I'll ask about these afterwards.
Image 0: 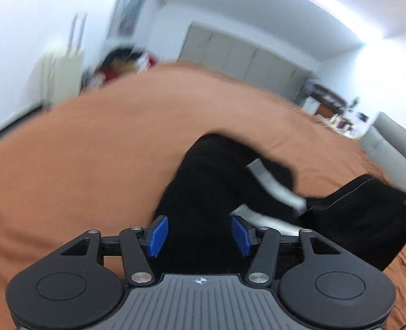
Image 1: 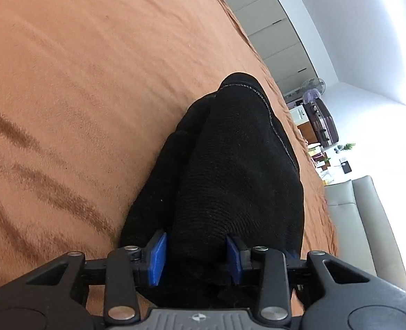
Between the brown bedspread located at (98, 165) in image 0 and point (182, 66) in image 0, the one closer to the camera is the brown bedspread located at (98, 165) in image 0.
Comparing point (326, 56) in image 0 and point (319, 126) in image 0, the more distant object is point (326, 56) in image 0.
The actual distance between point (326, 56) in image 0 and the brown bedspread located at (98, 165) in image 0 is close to 3885 mm.
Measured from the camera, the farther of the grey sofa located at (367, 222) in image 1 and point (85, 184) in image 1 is the grey sofa located at (367, 222) in image 1.
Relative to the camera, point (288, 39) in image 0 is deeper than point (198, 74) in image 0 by 1746 mm.
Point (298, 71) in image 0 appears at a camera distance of 3122 mm.
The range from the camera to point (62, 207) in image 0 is 185 mm.
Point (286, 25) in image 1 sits 3097 mm from the camera.
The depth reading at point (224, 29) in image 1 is 863 mm.
